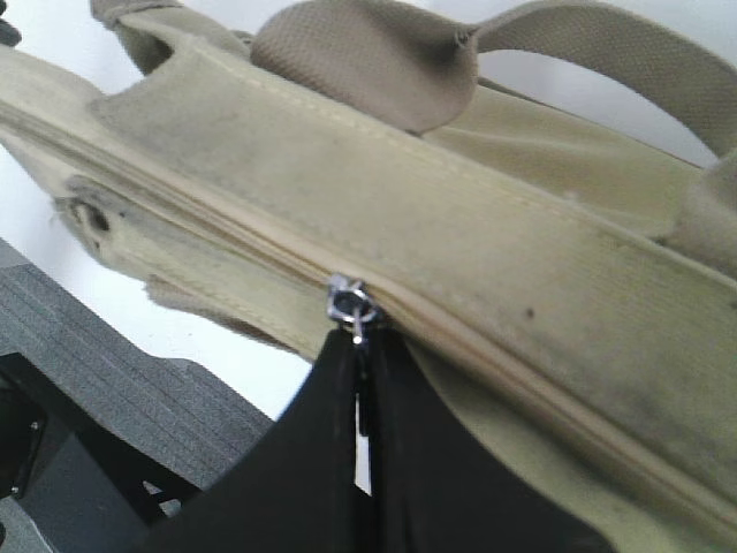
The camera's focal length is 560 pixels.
Prompt: Which sits in front relative to the camera, pixel (207, 327) or the point at (80, 346)?
Response: pixel (207, 327)

Prompt: If you measured straight from the point at (80, 346) to pixel (23, 19) with a ruler, what would you get? Roughly is fine. Don't use digits.
Response: one hundred forty-one centimetres

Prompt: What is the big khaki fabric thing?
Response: A zippered bag with straps

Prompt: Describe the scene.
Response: A khaki fabric bag with a long zipper and wide straps lies across a white surface. The dark jaws of a gripper reach in from the bottom, close to a shiny metal zipper pull. Dark grey material is visible at the lower left.

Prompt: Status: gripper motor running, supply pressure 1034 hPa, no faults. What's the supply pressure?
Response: 1034 hPa

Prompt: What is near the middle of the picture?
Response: It is a metal zipper slider with its pull tab.

